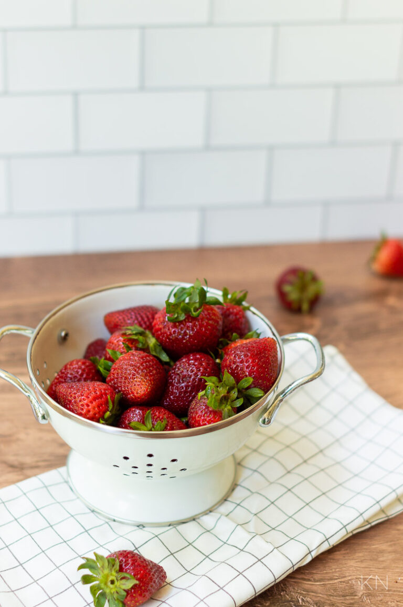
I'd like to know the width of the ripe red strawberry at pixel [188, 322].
4.4 centimetres.
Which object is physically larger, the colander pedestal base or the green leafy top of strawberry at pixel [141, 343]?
The colander pedestal base.
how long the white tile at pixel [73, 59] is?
13.2 centimetres.
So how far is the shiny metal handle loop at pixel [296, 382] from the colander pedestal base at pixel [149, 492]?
12.5 centimetres.
